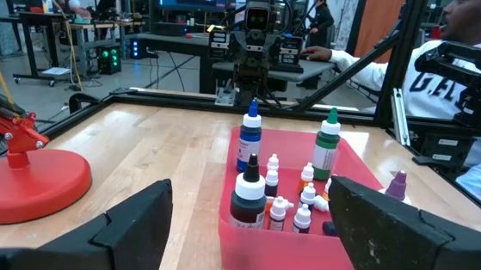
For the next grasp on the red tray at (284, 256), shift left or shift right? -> right
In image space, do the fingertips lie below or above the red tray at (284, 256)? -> Above.
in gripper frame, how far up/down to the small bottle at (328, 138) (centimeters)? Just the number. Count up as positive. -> -9.2
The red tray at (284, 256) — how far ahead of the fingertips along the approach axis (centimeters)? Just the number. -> 10.7
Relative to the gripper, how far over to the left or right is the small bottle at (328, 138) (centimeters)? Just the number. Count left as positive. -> -15.0
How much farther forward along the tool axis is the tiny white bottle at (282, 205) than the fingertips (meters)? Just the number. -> 0.176
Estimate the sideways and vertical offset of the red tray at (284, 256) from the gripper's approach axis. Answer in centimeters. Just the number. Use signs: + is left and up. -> (-4.7, -13.7)
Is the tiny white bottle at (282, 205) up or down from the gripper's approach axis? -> down
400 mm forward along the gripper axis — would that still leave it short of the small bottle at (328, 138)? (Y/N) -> N.
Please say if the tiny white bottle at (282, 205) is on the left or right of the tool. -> right
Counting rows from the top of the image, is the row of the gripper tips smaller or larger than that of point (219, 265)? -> Smaller.
